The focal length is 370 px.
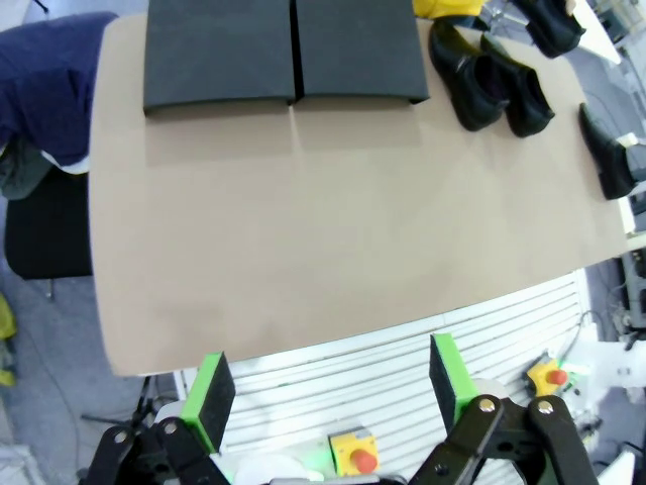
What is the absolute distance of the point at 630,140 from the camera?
97.8cm

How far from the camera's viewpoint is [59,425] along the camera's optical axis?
1.053 m

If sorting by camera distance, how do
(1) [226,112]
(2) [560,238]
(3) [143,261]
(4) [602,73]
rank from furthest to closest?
1. (4) [602,73]
2. (2) [560,238]
3. (1) [226,112]
4. (3) [143,261]

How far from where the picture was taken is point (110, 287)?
1.440 ft

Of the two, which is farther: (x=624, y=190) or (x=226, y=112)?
(x=624, y=190)

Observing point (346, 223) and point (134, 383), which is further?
point (134, 383)

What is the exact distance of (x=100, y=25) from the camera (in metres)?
0.617

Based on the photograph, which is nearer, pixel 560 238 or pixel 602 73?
pixel 560 238

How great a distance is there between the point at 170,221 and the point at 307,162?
220mm

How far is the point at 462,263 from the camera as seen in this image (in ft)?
1.941

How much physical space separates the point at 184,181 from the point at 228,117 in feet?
0.395

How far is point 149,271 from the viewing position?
1.502ft

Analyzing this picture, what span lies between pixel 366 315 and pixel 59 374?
4.232 feet

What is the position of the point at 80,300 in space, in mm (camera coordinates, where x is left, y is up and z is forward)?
(930, -197, 1171)

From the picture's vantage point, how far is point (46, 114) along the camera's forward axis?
72.5cm

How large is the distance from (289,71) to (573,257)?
0.691m

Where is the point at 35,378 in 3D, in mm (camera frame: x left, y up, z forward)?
(1147, -514, 1062)

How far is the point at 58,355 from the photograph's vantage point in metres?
1.109

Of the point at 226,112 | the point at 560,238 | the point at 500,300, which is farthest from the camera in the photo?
the point at 500,300

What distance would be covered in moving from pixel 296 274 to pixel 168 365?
219 mm

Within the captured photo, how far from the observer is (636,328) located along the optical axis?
73.83 inches

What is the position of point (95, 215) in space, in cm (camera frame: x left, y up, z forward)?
(32.3, 4.6, 44.6)

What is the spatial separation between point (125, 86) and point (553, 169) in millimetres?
866
